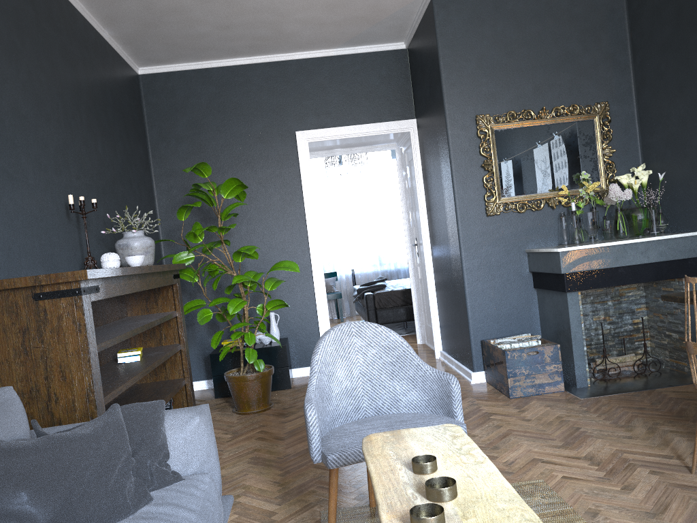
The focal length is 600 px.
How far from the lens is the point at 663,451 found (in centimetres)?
286

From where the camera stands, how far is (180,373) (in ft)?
13.9

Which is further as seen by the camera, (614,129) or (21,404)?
(614,129)

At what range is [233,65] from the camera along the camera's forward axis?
220 inches

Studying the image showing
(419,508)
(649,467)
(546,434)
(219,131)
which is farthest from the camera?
(219,131)

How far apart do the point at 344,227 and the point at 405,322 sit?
2.89 meters

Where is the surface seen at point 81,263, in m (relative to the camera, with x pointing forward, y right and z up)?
(3.59, -1.59, 0.04)

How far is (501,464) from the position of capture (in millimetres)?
2940

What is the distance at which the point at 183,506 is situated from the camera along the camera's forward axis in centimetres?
188

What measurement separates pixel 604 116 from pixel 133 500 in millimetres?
4277

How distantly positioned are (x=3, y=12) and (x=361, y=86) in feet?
10.8

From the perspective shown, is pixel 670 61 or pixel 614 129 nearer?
pixel 670 61

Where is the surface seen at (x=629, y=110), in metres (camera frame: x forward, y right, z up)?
(4.68, 2.18, 1.24)

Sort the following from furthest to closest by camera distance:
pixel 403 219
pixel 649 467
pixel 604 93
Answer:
1. pixel 403 219
2. pixel 604 93
3. pixel 649 467

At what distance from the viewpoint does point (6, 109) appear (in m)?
2.88

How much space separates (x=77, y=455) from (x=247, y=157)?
422 centimetres

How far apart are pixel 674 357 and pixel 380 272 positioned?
6.22 meters

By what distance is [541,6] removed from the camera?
4.61m

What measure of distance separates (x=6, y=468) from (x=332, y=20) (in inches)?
169

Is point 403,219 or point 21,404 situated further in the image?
point 403,219

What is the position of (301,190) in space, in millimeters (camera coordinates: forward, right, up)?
(5656, -437, 757)

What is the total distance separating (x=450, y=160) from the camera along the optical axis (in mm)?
4597

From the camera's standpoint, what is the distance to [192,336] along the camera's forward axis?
5621mm
